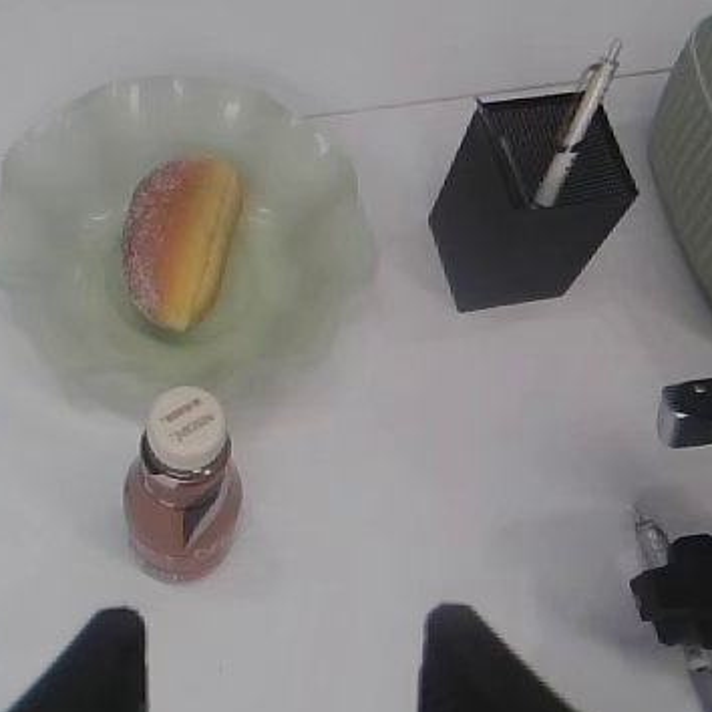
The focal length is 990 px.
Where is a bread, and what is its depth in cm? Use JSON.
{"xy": [182, 218], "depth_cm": 55.0}
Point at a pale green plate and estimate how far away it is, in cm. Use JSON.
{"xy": [302, 250], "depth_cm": 60.1}
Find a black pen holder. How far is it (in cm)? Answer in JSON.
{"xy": [509, 250], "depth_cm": 54.9}
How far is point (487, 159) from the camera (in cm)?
53.5
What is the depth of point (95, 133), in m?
0.590
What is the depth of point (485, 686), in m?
0.097
